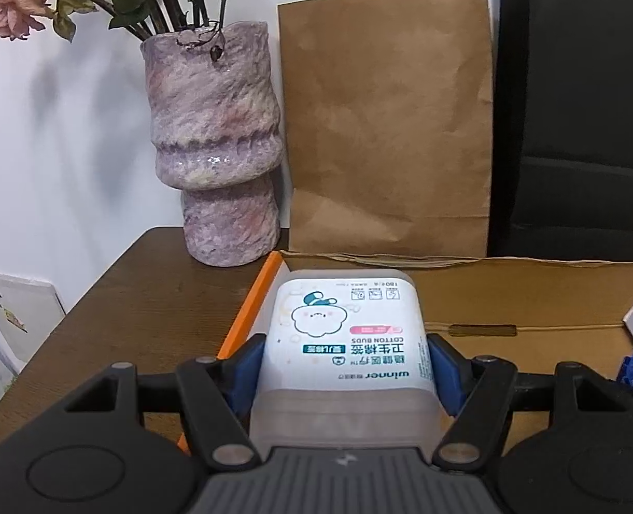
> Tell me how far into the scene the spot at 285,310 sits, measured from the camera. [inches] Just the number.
5.8
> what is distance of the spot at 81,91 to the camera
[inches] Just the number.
17.7
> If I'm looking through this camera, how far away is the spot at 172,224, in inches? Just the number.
20.9
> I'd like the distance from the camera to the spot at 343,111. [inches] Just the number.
13.8
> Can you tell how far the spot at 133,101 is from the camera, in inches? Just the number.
17.5
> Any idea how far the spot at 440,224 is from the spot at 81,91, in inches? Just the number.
20.3
